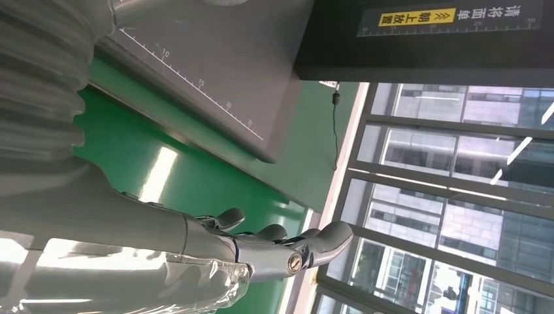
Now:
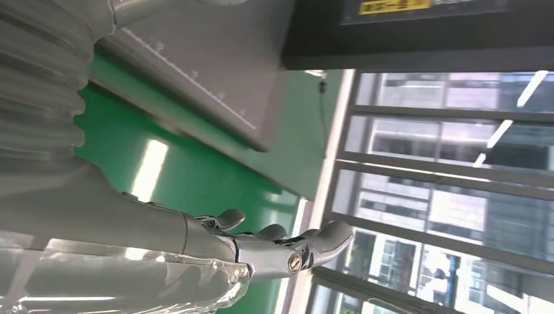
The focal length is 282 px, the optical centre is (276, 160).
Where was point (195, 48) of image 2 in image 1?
[203, 57]
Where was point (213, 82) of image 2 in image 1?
[220, 92]
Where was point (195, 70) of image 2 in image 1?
[201, 79]
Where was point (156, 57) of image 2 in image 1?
[161, 65]
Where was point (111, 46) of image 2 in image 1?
[114, 53]
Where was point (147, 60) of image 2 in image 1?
[151, 68]
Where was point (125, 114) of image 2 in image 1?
[129, 121]
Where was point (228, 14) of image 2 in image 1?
[240, 21]
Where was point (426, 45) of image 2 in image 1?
[448, 61]
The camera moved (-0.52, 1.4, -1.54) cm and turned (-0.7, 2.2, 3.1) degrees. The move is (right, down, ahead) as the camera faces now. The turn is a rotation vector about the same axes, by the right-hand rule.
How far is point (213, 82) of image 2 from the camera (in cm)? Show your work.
Match in image 1: (220, 92)
Lens distortion: small
Corrected for the turn = (220, 92) rotated by (0.7, -2.2, -3.1) degrees = (205, 91)
Shift in y = 91 - 82 = 9 px, too small to triangulate
Depth ≈ 33.1 cm
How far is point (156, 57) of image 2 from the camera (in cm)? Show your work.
Match in image 1: (161, 65)
Lens distortion: small
Corrected for the turn = (161, 65) rotated by (0.7, -2.2, -3.1) degrees = (142, 66)
Shift in x = 142 - 156 = -14 px
Pixels from centre = 142 - 276 = -134 px
Depth = (focal length × move right - pixels from centre × move ahead) / shift = (282 × (-0.52) - (-134) × (-1.54)) / (-14) = (-146.64 - 206.36) / (-14) = -353 / (-14) = 25.2 cm
